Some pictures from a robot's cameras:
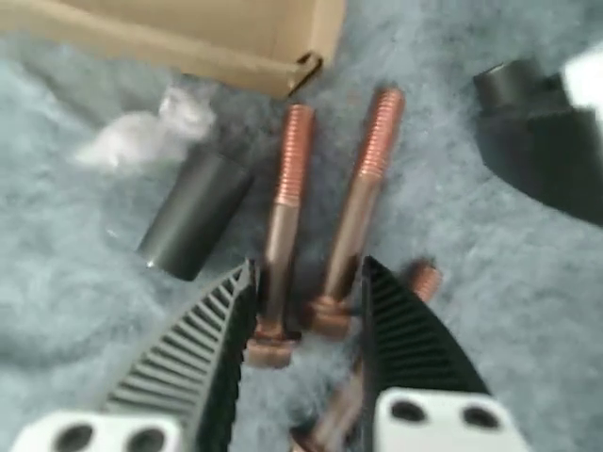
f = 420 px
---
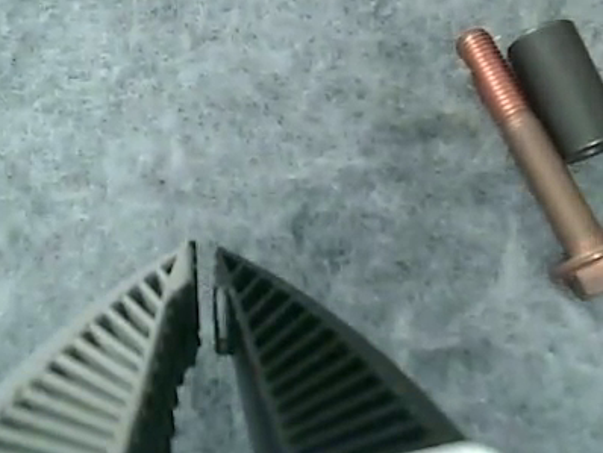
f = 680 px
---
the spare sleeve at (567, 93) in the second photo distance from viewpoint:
173 mm
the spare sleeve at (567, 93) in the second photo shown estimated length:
36 mm
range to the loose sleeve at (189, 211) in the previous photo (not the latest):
113 mm
